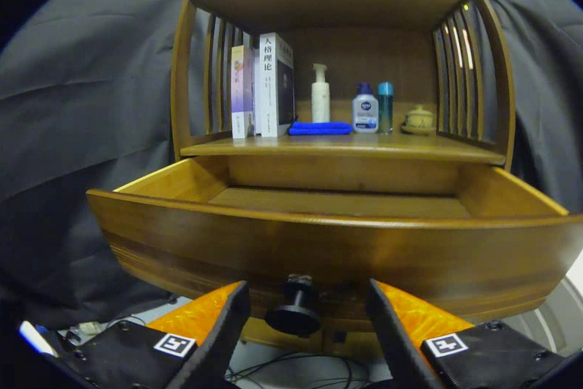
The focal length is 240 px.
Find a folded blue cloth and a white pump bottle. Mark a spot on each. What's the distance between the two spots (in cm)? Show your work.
Folded blue cloth: at (320, 126), depth ≈ 49.1 cm
White pump bottle: at (320, 94), depth ≈ 51.8 cm
Offset across the image ≈ 10.0 cm
Depth offset = 51.8 - 49.1 = 2.7 cm
Straight-line distance = √(offset across the image² + depth offset²) = √(10.0² + 2.7²) = 10.4 cm
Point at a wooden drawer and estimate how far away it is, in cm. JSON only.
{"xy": [344, 248], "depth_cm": 13.8}
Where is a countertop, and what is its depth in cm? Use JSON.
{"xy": [344, 147], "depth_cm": 31.8}
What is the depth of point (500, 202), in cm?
24.4
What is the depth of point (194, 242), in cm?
16.3
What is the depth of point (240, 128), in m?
0.471
